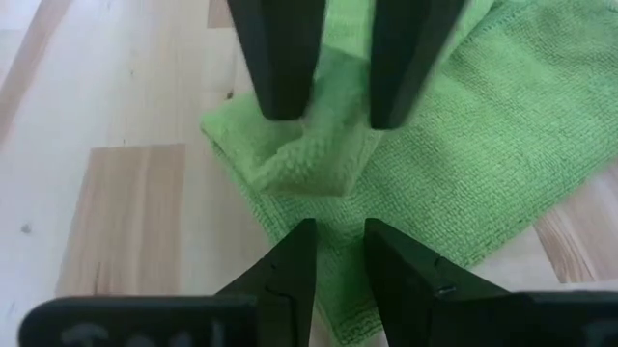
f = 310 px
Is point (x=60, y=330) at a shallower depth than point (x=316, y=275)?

Yep

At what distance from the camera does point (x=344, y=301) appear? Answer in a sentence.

I'd say 4.0 inches.

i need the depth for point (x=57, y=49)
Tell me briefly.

Close to 6.0 inches.

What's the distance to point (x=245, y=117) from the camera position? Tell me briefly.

Maybe 4.8 inches.

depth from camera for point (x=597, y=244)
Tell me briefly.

Somewhere near 4.8 inches.

